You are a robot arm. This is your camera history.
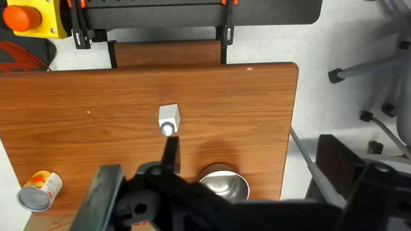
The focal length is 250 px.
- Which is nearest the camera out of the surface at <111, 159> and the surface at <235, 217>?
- The surface at <235, 217>
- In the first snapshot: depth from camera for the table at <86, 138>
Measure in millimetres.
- 516 millimeters
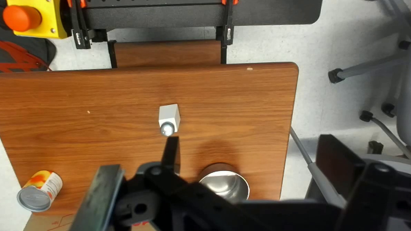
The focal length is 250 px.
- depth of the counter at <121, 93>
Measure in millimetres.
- 478 millimeters
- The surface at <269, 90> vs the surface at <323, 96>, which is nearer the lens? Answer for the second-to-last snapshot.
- The surface at <269, 90>
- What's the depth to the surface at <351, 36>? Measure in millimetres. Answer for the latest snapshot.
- 1253 millimeters
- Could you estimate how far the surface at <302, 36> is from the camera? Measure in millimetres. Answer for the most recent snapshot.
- 1248 millimeters
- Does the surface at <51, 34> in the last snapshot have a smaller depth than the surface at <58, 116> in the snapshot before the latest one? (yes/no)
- Yes
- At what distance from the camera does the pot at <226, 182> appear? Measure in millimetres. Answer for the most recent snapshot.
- 579 millimeters
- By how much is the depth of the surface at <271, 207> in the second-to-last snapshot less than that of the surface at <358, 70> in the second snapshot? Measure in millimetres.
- 1145 millimeters
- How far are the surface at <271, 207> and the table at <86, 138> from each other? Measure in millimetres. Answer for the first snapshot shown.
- 500 millimeters
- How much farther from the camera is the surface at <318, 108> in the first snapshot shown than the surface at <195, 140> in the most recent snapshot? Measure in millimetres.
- 877 millimeters
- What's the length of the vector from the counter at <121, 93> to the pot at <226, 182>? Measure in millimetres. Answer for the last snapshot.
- 301 millimeters
